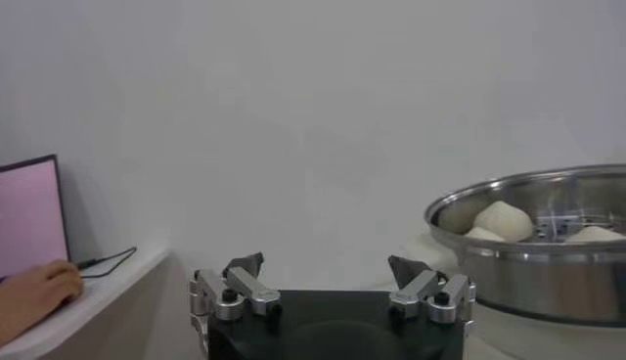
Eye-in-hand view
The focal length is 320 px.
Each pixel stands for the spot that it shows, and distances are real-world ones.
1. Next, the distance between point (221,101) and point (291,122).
15.5 centimetres.
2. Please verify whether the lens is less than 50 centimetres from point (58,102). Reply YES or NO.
NO.
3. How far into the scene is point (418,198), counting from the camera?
69.9 centimetres.
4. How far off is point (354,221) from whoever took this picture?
70.6 centimetres.
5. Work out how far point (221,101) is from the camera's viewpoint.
67.8 centimetres.
